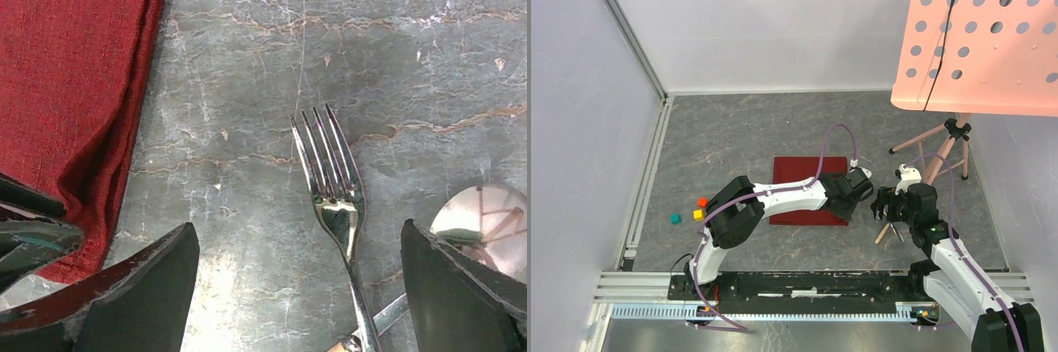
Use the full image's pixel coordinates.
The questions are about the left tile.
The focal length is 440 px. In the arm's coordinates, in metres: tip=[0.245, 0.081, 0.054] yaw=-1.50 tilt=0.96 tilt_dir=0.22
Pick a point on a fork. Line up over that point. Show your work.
Fork: pixel (336, 198)
Where the gripper would land: (320, 228)
Offset right in the picture ≈ 0.007 m
Offset up in the picture ≈ 0.014 m
Picture right, in the arm's axes = (cos(yaw), sin(yaw)) = (cos(-1.50), sin(-1.50)) = (0.071, -0.997)
Picture up, in the arm's axes = (-sin(yaw), cos(yaw)) = (0.997, 0.071)
Move = offset right × picture right + offset up × picture up = 0.007 × (0.071, -0.997) + 0.014 × (0.997, 0.071) = (0.014, -0.006) m
New position = tip + move = (0.245, 0.081) + (0.014, -0.006) = (0.259, 0.075) m
Length of the move = √(0.014² + (-0.006)²) = 0.015 m
Lined up before the move (within 0.02 m)? 0.015 < 0.02, so yes
